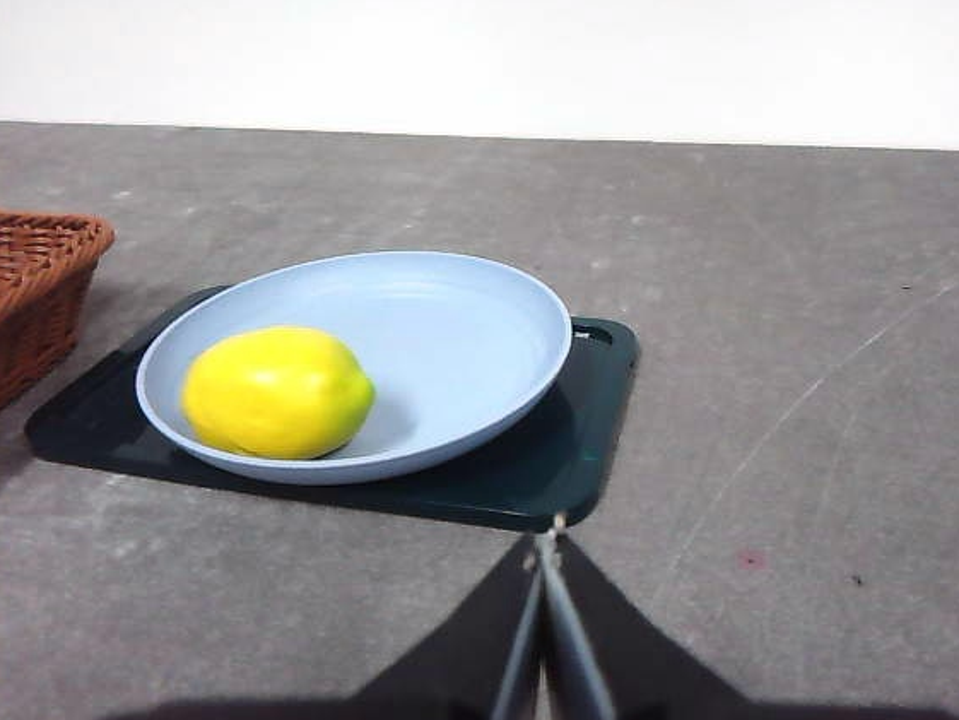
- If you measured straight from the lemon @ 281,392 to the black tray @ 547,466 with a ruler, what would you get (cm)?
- Roughly 11.1cm in a straight line.
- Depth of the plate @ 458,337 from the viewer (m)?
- Roughly 0.405m.
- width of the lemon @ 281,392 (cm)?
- Best guess: 7.5cm.
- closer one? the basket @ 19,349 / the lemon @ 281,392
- The lemon is in front.
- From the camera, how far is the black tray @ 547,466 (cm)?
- 32.6cm or so.
